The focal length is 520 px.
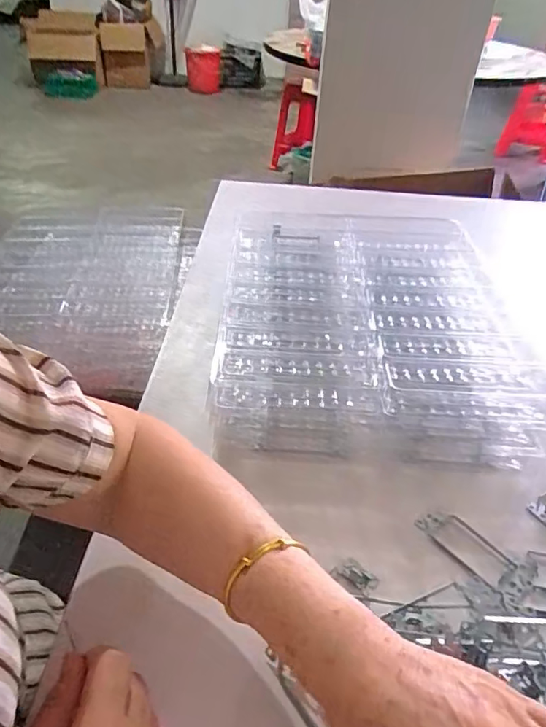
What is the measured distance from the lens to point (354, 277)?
0.728 m

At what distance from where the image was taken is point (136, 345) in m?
0.844

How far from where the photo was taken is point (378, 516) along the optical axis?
502 millimetres

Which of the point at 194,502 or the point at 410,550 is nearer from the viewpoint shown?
the point at 194,502

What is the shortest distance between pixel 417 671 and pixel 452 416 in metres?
0.296

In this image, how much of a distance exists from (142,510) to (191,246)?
32.82 inches

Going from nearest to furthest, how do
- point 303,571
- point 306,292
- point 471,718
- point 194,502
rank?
point 471,718 < point 303,571 < point 194,502 < point 306,292

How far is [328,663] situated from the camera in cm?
27.6

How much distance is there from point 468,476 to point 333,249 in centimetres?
38.7

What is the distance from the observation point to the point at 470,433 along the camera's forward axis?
1.756ft

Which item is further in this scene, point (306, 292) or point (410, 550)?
point (306, 292)

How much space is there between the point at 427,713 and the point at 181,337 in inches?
21.97

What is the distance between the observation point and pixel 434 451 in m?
0.551

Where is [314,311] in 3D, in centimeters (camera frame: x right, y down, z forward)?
(5.2, -6.3, 66.5)

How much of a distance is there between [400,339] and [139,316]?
1.453 ft

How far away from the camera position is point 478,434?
53.5 centimetres

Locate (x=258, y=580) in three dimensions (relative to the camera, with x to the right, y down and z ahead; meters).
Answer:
(-0.009, 0.133, 0.308)

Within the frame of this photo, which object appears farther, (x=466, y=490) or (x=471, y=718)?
(x=466, y=490)

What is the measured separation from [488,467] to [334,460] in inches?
6.45

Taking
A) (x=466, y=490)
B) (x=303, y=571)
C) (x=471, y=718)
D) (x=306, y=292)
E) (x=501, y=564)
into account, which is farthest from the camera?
(x=306, y=292)

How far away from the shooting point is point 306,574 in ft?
1.024

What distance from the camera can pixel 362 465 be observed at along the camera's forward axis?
1.795 feet

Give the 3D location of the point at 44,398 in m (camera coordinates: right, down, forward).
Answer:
(-0.138, 0.021, 0.311)
